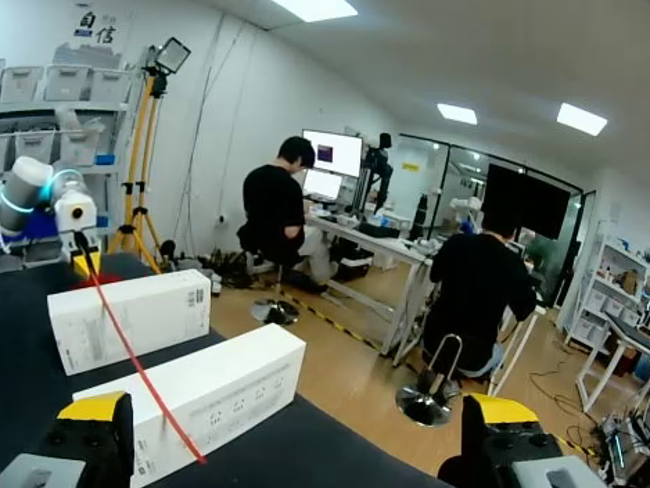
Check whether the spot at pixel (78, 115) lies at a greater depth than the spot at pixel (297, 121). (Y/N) N
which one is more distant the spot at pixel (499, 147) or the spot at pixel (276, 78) spot at pixel (499, 147)
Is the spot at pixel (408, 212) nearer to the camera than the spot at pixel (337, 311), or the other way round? spot at pixel (337, 311)
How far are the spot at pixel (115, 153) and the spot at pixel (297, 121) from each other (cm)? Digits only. 231
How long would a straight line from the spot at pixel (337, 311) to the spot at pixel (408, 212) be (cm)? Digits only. 401
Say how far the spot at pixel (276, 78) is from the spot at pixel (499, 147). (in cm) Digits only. 443
